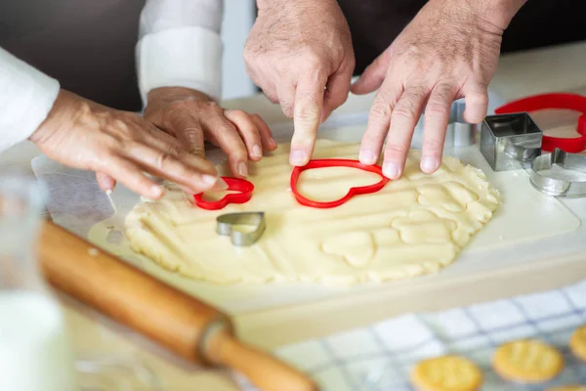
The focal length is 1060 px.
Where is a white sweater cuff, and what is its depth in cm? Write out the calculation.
Position in the image: (181, 61)
Edges: (137, 61), (221, 61)
Apparent size = 221 - 137 = 84 px
Physical size ~ 7.7 cm
Depth = focal length * physical size / apparent size = 1060 * 7.7 / 84 = 97.2 cm
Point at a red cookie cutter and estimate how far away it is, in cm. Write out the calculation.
Position in the image: (336, 164)
Edges: (291, 185), (388, 178)
Apparent size = sqrt((388 - 291)**2 + (185 - 178)**2) = 97 px
Physical size ~ 7.4 cm
Depth = focal length * physical size / apparent size = 1060 * 7.4 / 97 = 80.9 cm
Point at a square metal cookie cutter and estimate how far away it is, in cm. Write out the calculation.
Position in the image: (510, 141)
Edges: (481, 144), (542, 137)
Apparent size = sqrt((542 - 481)**2 + (144 - 137)**2) = 61 px
Physical size ~ 5.0 cm
Depth = focal length * physical size / apparent size = 1060 * 5.0 / 61 = 86.9 cm
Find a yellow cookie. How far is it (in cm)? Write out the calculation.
Position in the image: (527, 361)
Edges: (492, 360), (563, 363)
Apparent size = sqrt((563 - 492)**2 + (363 - 360)**2) = 71 px
Physical size ~ 4.3 cm
Depth = focal length * physical size / apparent size = 1060 * 4.3 / 71 = 64.2 cm
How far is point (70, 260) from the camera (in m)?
0.69
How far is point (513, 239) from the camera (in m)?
0.77
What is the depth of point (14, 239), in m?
0.59
